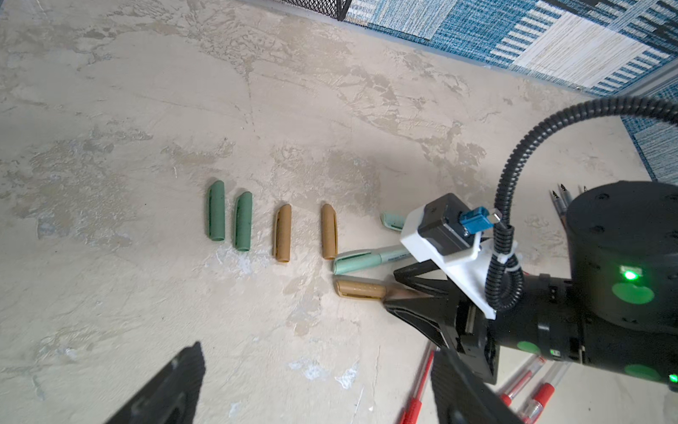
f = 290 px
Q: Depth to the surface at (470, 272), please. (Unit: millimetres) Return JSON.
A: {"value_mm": 219}
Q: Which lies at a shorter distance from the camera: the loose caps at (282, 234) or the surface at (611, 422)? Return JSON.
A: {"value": "loose caps at (282, 234)"}
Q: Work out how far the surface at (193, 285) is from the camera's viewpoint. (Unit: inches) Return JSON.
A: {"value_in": 10.1}
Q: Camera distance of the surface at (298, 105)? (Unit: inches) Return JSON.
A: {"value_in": 14.5}
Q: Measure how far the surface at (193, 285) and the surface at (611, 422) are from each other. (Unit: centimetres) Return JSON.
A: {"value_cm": 52.7}
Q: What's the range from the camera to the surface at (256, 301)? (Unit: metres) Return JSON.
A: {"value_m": 0.273}
